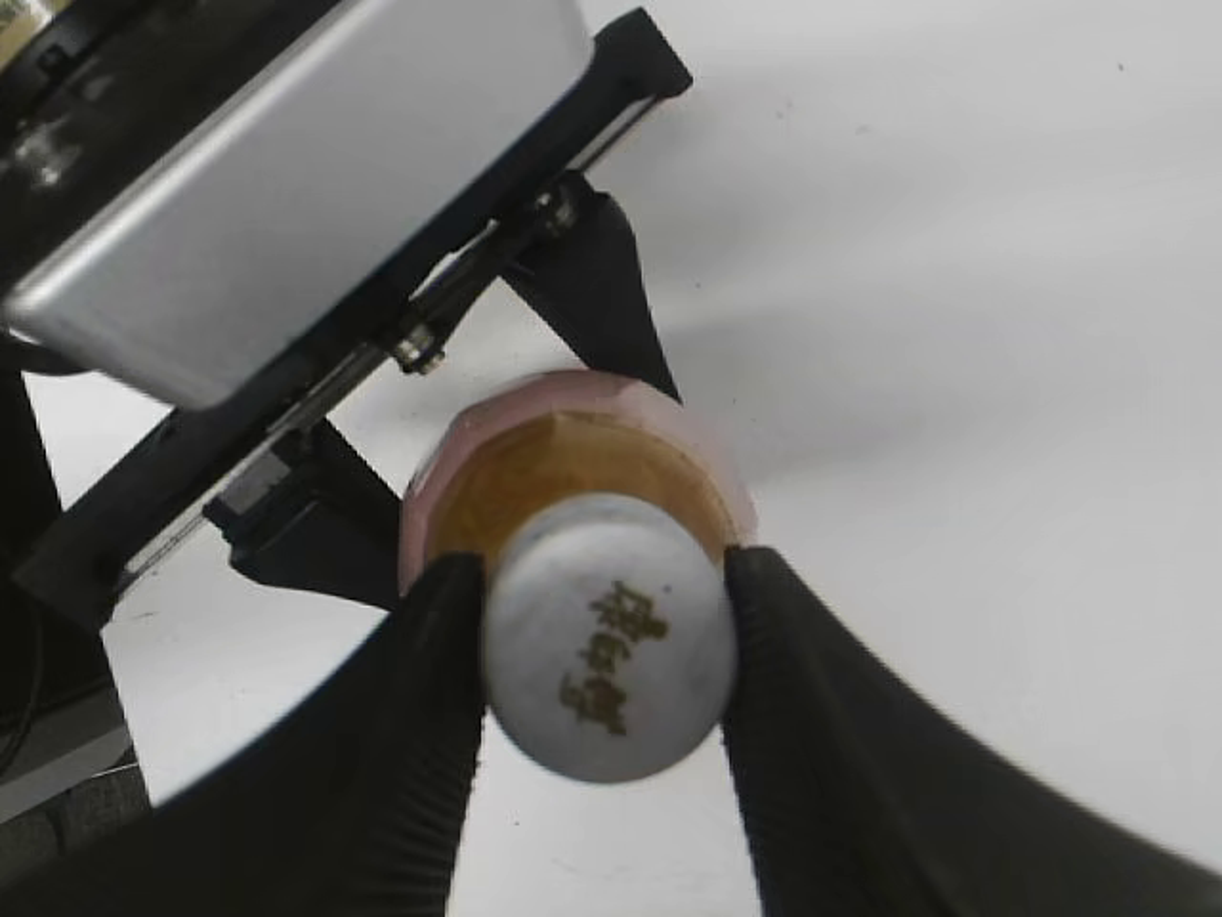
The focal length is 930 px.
Prompt: how wide would u say the white cap near column 608, row 619 is
Response: 2.9 cm

Prompt: Tell me how far it is between the white cap near column 608, row 619 and the bottle near column 600, row 507.
Response: 1.4 cm

